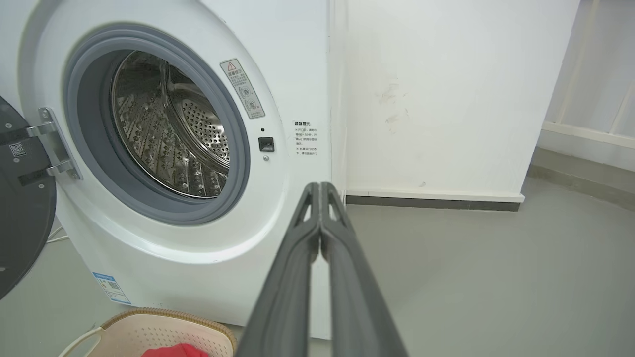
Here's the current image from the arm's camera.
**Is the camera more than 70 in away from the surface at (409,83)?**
No.

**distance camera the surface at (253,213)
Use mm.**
~435 mm.

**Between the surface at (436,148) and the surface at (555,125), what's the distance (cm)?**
~85.0 cm.

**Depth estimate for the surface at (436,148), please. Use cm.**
~90.8 cm.

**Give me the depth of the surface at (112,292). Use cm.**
~61.7 cm.

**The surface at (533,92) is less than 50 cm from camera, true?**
No.

